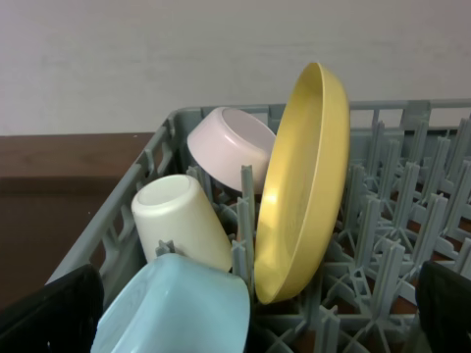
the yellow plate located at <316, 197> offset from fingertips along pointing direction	71 mm
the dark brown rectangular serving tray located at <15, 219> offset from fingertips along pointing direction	269 mm
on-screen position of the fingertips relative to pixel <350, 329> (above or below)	above
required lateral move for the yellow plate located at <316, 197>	right
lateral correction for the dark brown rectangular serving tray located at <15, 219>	left
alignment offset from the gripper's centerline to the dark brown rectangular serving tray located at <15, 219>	left: 307 mm, down: 148 mm
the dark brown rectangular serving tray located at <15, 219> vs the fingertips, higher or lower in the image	higher
